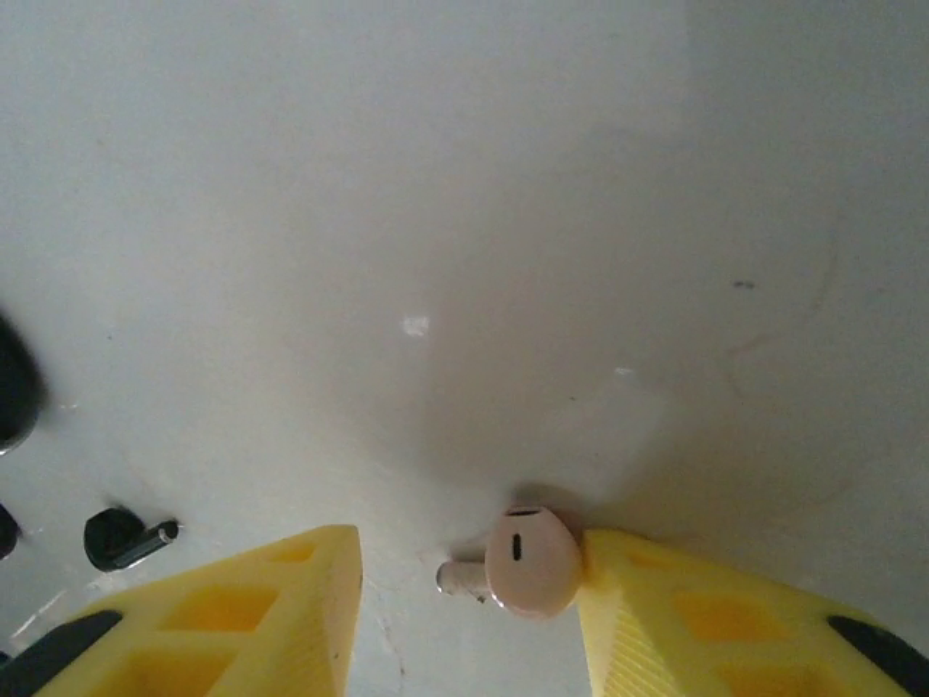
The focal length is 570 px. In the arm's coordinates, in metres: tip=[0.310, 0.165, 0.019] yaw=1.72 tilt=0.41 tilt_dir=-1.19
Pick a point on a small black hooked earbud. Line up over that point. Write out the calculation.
Small black hooked earbud: pixel (118, 540)
Spot straight below the gripper: (484, 523)
Offset right in the picture ≈ -0.106 m
Offset up in the picture ≈ -0.050 m
Picture right, in the arm's axes = (cos(yaw), sin(yaw)) = (cos(1.72), sin(1.72)) = (-0.149, 0.989)
Picture up, in the arm's axes = (-sin(yaw), cos(yaw)) = (-0.989, -0.149)
Move = offset right × picture right + offset up × picture up = -0.106 × (-0.149, 0.989) + (-0.050) × (-0.989, -0.149) = (0.065, -0.097) m
Goal = tip + move = (0.310, 0.165) + (0.065, -0.097) = (0.375, 0.068) m
Length of the move = √(0.065² + (-0.097)²) = 0.117 m
Already lined up (within 0.02 m)? 0.117 ≥ 0.02, so no
